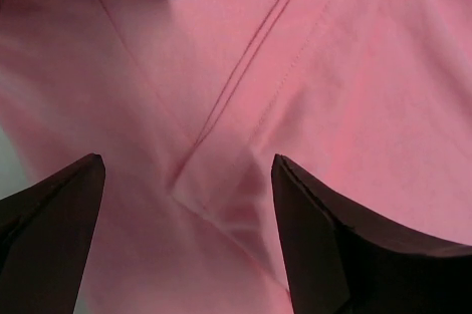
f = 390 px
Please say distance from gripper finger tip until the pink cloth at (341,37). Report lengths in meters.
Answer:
That's about 0.104 meters.
